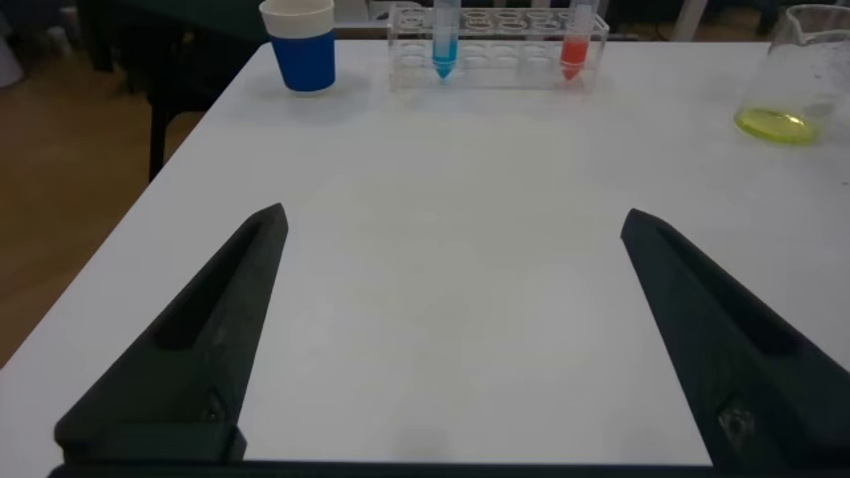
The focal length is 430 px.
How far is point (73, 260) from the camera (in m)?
1.304
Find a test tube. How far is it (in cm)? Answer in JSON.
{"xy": [444, 67], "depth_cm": 48.8}
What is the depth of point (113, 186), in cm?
158.4
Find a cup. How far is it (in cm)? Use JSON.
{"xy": [302, 53], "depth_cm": 45.5}
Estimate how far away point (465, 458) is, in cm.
21.1
